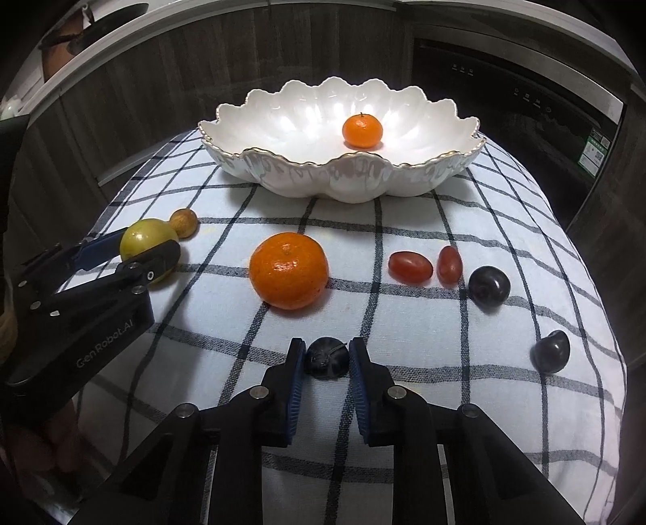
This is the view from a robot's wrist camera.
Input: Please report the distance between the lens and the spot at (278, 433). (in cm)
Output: 6.0
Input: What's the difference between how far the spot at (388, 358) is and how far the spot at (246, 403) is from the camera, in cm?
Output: 5.8
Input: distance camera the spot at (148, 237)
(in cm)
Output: 13.6
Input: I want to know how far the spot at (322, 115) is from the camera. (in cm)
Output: 29.9
